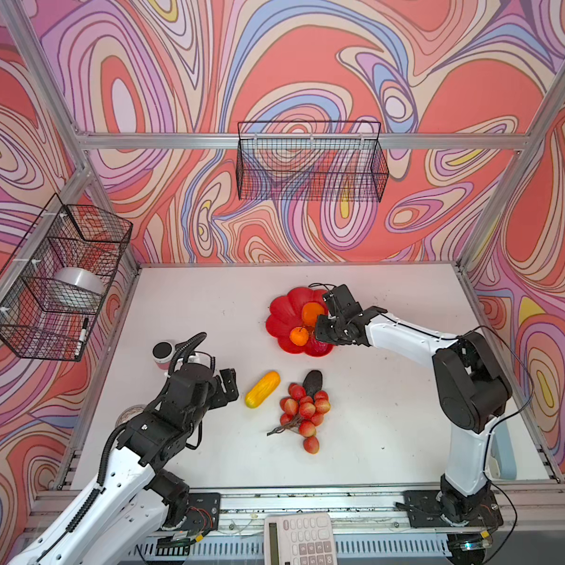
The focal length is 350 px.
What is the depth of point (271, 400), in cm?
91.2
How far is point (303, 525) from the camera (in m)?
0.713
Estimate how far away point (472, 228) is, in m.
1.177
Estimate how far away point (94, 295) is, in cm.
72.8
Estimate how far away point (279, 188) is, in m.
1.070
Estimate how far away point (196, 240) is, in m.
1.198
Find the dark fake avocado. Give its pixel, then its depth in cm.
(312, 381), 90.9 cm
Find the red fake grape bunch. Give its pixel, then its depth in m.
(300, 412), 0.809 m
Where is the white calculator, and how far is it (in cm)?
(302, 535), 70.1 cm
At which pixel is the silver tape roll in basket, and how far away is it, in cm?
(73, 288), 71.2 cm
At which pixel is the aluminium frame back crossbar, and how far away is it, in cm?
(85, 142), 90.8 cm
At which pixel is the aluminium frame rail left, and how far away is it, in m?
(81, 186), 0.898 m
